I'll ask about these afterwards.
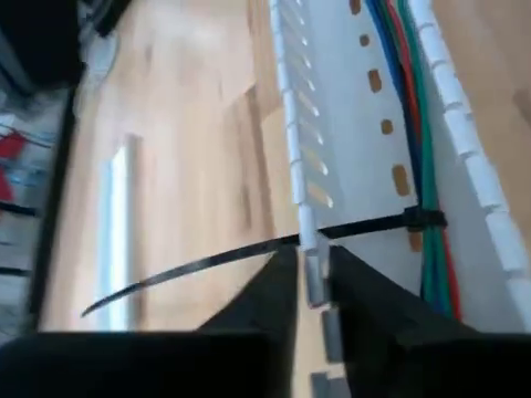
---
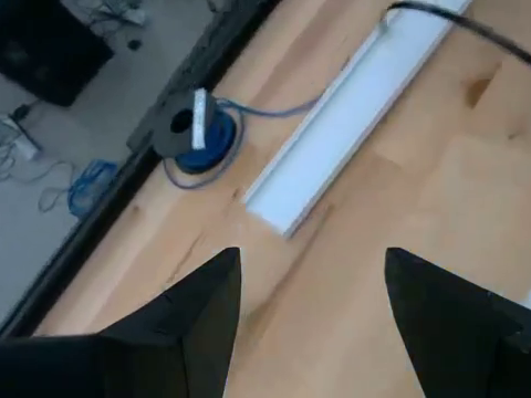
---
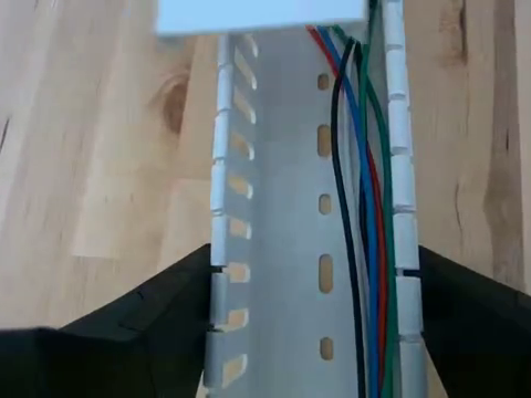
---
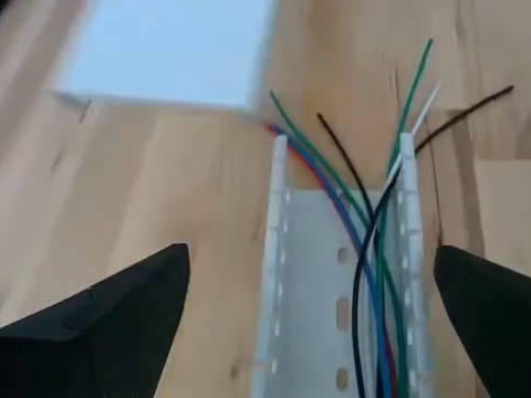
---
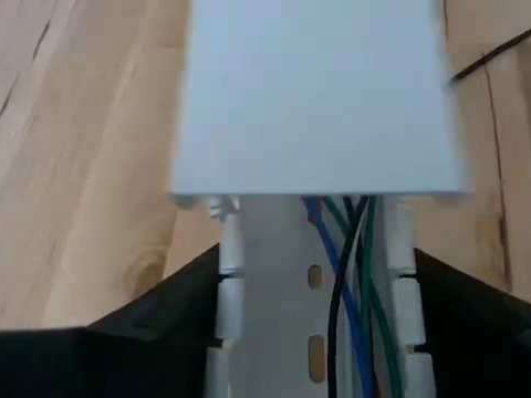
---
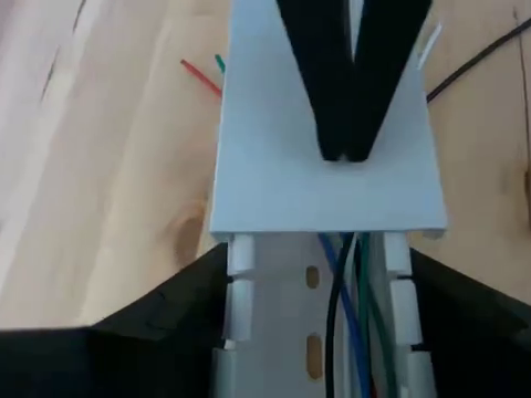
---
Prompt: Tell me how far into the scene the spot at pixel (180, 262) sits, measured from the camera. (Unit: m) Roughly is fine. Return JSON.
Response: {"estimate_m": 0.16}

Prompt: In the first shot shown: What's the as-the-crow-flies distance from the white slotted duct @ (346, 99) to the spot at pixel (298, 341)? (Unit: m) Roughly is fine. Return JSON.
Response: {"estimate_m": 0.11}

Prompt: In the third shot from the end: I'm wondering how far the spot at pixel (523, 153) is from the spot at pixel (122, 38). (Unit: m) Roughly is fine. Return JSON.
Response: {"estimate_m": 0.29}

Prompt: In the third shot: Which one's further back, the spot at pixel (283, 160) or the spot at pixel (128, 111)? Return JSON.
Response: {"estimate": "spot at pixel (128, 111)"}

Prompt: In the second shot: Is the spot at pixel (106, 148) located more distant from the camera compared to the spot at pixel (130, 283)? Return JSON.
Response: {"estimate": true}

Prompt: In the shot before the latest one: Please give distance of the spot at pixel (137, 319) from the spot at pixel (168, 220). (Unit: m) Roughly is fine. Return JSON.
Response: {"estimate_m": 0.09}

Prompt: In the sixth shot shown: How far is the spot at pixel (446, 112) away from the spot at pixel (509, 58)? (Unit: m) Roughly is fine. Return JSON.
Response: {"estimate_m": 0.04}

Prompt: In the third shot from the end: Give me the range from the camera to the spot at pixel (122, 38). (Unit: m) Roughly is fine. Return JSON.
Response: {"estimate_m": 0.29}

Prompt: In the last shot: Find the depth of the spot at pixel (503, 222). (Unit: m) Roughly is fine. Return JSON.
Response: {"estimate_m": 0.13}

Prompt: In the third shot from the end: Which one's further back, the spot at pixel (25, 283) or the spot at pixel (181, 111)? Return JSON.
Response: {"estimate": "spot at pixel (181, 111)"}

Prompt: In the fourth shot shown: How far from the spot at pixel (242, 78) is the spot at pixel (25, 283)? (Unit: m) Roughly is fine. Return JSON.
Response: {"estimate_m": 0.18}

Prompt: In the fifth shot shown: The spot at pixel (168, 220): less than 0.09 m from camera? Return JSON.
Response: {"estimate": false}

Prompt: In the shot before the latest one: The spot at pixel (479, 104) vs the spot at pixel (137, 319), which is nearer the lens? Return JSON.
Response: {"estimate": "spot at pixel (137, 319)"}

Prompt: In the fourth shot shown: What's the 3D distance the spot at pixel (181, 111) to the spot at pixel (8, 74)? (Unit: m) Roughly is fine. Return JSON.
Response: {"estimate_m": 0.17}

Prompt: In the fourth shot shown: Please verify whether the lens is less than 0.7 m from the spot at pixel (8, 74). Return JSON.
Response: {"estimate": true}

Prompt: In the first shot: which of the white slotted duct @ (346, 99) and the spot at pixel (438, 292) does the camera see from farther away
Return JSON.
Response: {"estimate": "white slotted duct @ (346, 99)"}

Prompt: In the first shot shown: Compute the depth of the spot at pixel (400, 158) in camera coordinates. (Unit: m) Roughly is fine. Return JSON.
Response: {"estimate_m": 0.14}

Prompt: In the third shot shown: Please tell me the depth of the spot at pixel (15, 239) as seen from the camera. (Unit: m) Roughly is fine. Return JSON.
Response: {"estimate_m": 0.19}

